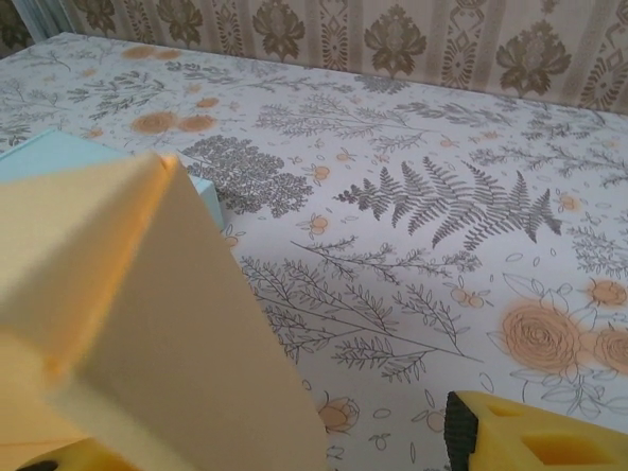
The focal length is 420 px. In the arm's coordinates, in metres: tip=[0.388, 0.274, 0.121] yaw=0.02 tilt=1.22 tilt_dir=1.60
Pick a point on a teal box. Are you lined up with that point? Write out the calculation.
Teal box: at (55, 151)
Going straight down, the gripper lands: below the picture
Gap right in the picture: about -0.197 m
Gap up in the picture: about 0.208 m
Picture right, in the arm's axes = (cos(yaw), sin(yaw)) = (cos(0.02), sin(0.02)) = (1.000, 0.020)
Picture up, in the arm's axes = (-sin(yaw), cos(yaw)) = (-0.020, 1.000)
Move = gap right * picture right + gap up * picture up = -0.197 * (1.000, 0.020) + 0.208 * (-0.020, 1.000) = (-0.201, 0.204) m
New position = tip + move = (0.388, 0.274) + (-0.201, 0.204) = (0.187, 0.478) m
Distance to move = sqrt((-0.201)^2 + 0.204^2) = 0.286 m
Lined up (within 0.02 m)? 0.286 >= 0.02, so no
